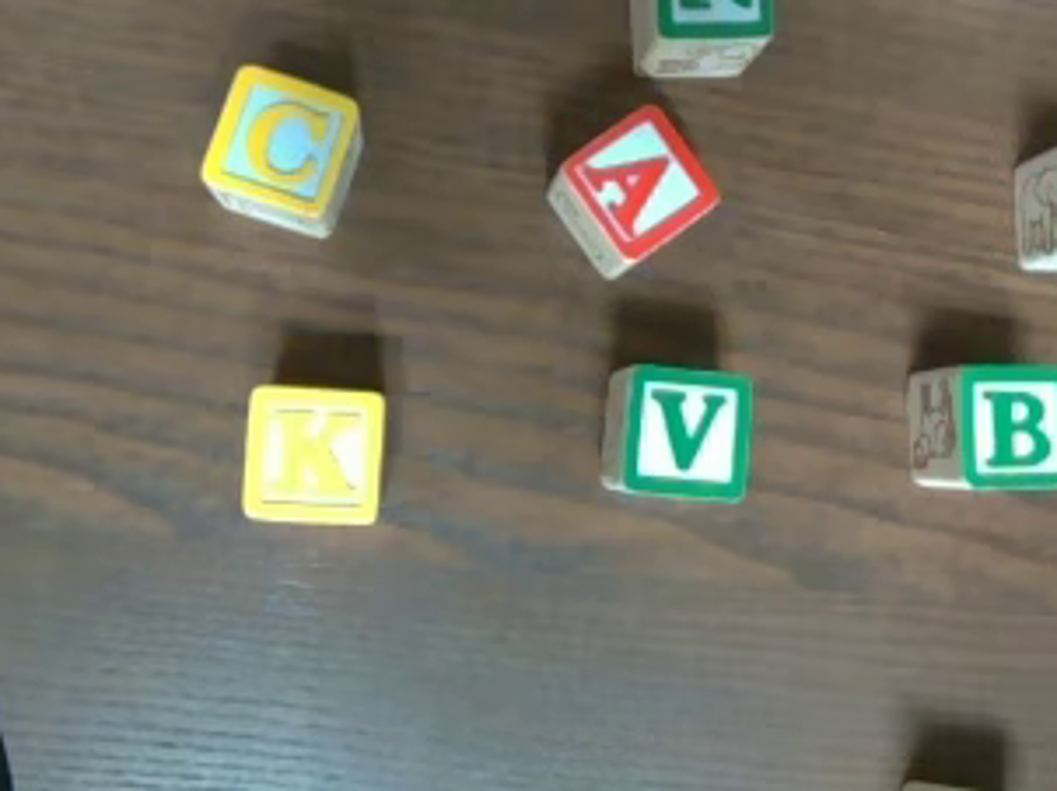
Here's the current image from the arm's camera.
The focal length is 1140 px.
Q1. Width of the yellow block at 313,425 please. Answer in a sentence.
A1. A grasp on the yellow block at 313,425 requires a jaw opening of about 3.0 centimetres.

Q2. Grasp planning: width of the yellow cube at 288,127? Answer in a sentence.
A2. The yellow cube at 288,127 is roughly 3.2 centimetres across.

